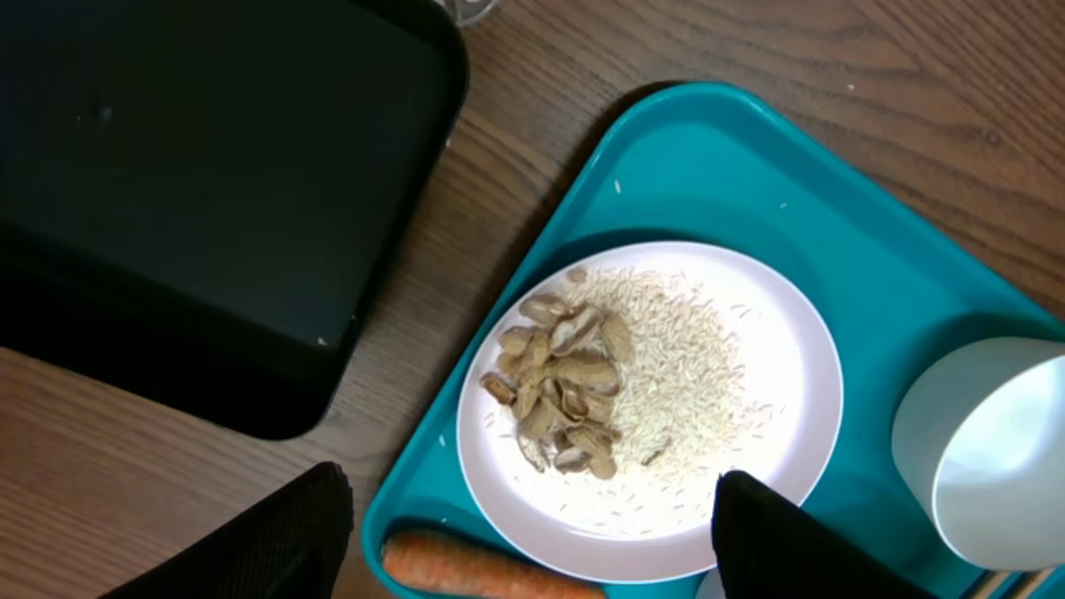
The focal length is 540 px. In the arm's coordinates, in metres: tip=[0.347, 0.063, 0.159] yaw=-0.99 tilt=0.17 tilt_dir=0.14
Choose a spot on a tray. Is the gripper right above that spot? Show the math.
Tray: pixel (708, 173)
Going straight down, the gripper lands at: (507, 267)
Gap right in the image ≈ 0.090 m
Gap up in the image ≈ 0.044 m
Image right, in the arm's axes = (cos(yaw), sin(yaw)) = (cos(-0.99), sin(-0.99)) = (0.549, -0.836)
Image up, in the arm's axes = (-sin(yaw), cos(yaw)) = (0.836, 0.549)
Move = gap right × image right + gap up × image up = 0.090 × (0.549, -0.836) + 0.044 × (0.836, 0.549) = (0.086, -0.051) m
Goal = tip + move = (0.347, 0.063) + (0.086, -0.051) = (0.433, 0.012) m
Distance to move = √(0.086² + (-0.051)²) = 0.100 m
Lined up (within 0.02 m)? 0.100 ≥ 0.02, so no
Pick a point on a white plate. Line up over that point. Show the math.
White plate: pixel (604, 551)
Going straight down, the gripper lands at: (507, 267)
Gap right in the image ≈ 0.051 m
Gap up in the image ≈ -0.156 m
Image right, in the arm's axes = (cos(yaw), sin(yaw)) = (cos(-0.99), sin(-0.99)) = (0.549, -0.836)
Image up, in the arm's axes = (-sin(yaw), cos(yaw)) = (0.836, 0.549)
Move = gap right × image right + gap up × image up = 0.051 × (0.549, -0.836) + (-0.156) × (0.836, 0.549) = (-0.102, -0.128) m
Goal = tip + move = (0.347, 0.063) + (-0.102, -0.128) = (0.245, -0.065) m
Distance to move = √((-0.102)² + (-0.128)²) = 0.164 m
Lined up to begin with (within 0.02 m)? 0.164 ≥ 0.02, so no
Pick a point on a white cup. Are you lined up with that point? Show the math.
White cup: pixel (1004, 416)
Going straight down, the gripper lands at: (507, 267)
Gap right in the image ≈ 0.266 m
Gap up in the image ≈ -0.083 m
Image right, in the arm's axes = (cos(yaw), sin(yaw)) = (cos(-0.99), sin(-0.99)) = (0.549, -0.836)
Image up, in the arm's axes = (-sin(yaw), cos(yaw)) = (0.836, 0.549)
Move = gap right × image right + gap up × image up = 0.266 × (0.549, -0.836) + (-0.083) × (0.836, 0.549) = (0.077, -0.268) m
Goal = tip + move = (0.347, 0.063) + (0.077, -0.268) = (0.424, -0.205) m
Distance to move = √(0.077² + (-0.268)²) = 0.279 m
Lined up (within 0.02 m)? 0.279 ≥ 0.02, so no
